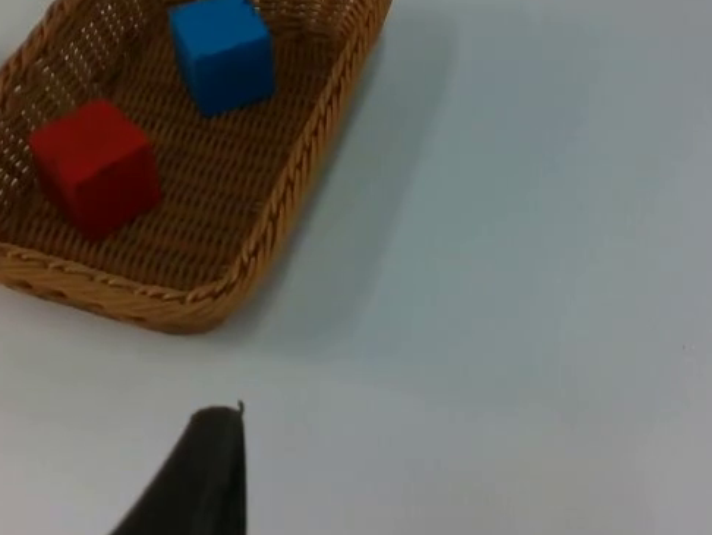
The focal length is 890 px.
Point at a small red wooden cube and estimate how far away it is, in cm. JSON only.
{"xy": [94, 157], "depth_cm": 46.9}
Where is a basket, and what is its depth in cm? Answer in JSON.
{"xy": [178, 267], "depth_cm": 48.4}
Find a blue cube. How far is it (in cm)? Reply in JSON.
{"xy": [220, 32], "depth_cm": 53.0}
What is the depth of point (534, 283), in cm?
48.0
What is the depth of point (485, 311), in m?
0.470
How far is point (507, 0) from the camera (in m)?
0.643
